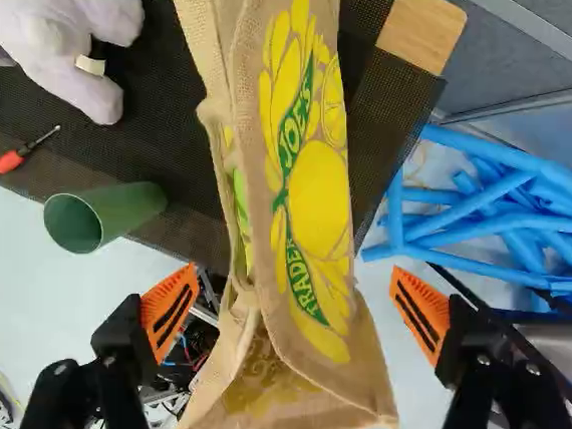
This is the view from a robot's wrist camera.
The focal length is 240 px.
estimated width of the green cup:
3 inches.
